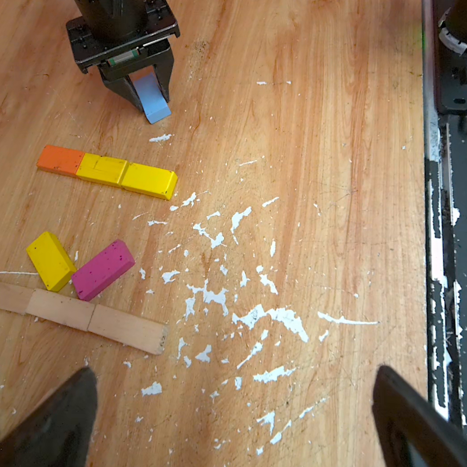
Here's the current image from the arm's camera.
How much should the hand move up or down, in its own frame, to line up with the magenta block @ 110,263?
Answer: 0.097m down.
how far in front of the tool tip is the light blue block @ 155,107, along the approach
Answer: 0.321m.
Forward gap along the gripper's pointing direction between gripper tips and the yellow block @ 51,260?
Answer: 0.206m.
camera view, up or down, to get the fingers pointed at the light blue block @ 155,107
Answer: Up.
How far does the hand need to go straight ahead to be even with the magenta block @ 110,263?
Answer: 0.192m.
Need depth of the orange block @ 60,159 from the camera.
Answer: 0.372m.
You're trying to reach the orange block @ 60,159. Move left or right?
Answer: Left.
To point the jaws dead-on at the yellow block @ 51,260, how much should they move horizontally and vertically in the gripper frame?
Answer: 0.198m left, 0.103m down.
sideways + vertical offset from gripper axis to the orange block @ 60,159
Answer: 0.215m left, 0.026m down.
